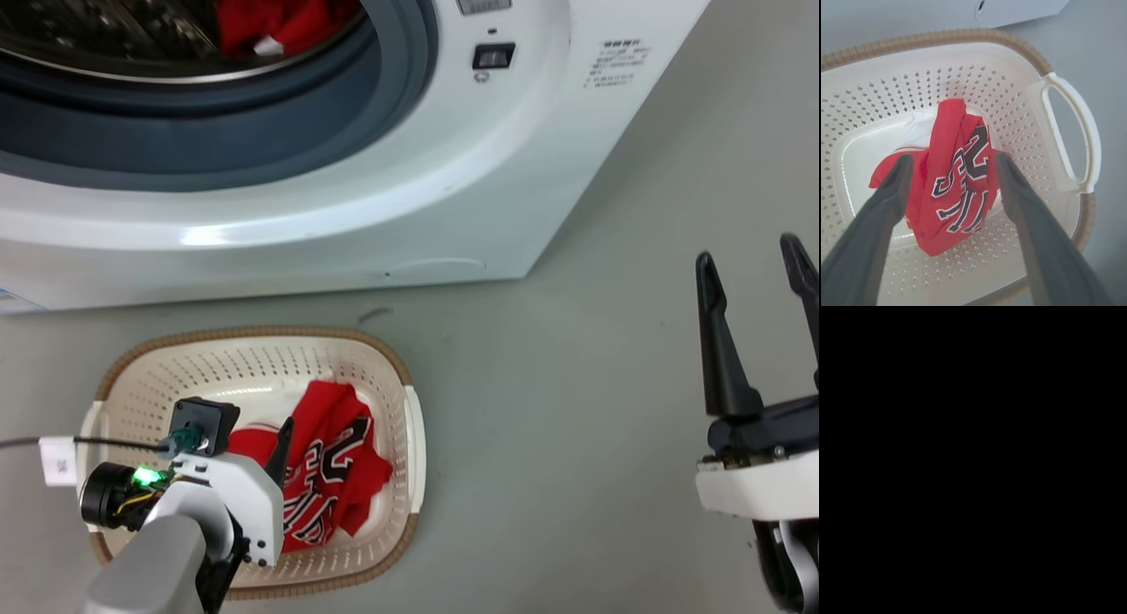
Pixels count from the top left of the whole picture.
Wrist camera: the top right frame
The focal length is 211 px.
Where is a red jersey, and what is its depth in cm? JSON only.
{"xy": [952, 179], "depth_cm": 23.9}
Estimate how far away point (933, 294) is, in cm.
19.7
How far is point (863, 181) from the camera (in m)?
0.32
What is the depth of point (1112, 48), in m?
0.40
